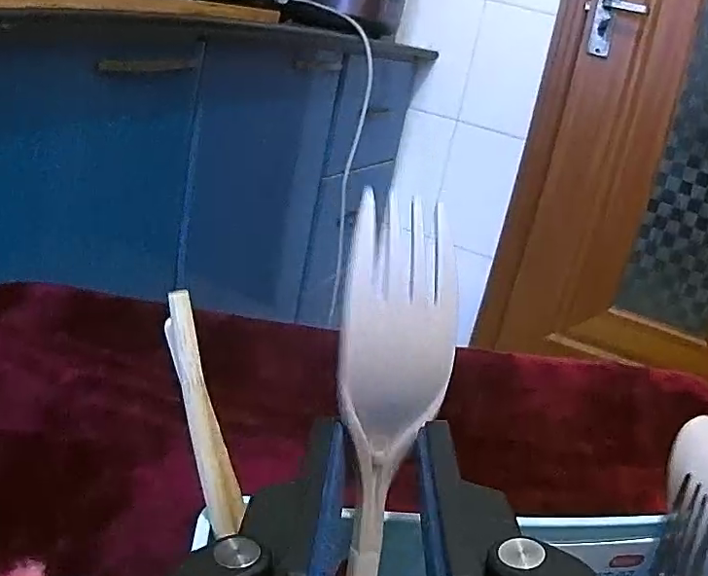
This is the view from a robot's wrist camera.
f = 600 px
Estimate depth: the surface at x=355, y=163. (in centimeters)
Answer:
120.6 centimeters
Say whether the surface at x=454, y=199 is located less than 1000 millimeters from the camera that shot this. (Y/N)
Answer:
N
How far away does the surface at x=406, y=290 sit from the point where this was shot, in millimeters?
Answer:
118 millimeters
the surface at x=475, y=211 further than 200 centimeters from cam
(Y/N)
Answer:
N
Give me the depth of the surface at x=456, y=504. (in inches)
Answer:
3.6 inches
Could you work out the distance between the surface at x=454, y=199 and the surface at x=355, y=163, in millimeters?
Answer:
321 millimeters
